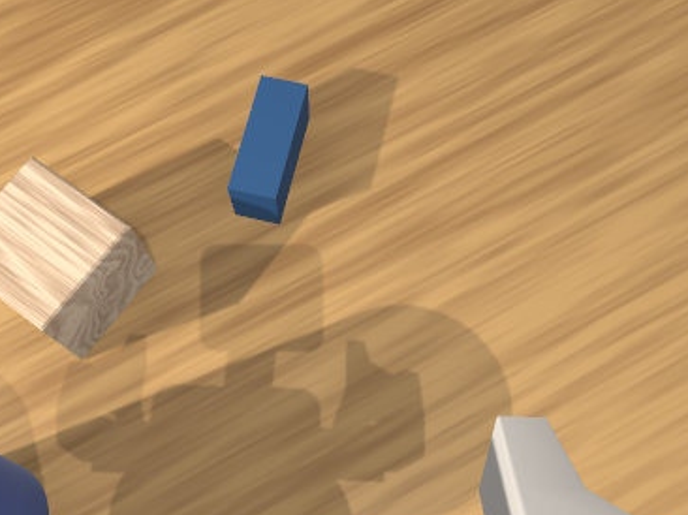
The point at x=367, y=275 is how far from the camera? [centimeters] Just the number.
35.0
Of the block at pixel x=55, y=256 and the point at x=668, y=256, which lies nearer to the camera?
block at pixel x=55, y=256
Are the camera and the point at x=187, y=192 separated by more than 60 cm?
No
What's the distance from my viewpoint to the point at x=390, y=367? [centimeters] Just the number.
33.6
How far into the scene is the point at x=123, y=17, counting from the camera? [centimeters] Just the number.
39.3
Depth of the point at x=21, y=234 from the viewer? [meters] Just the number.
0.301
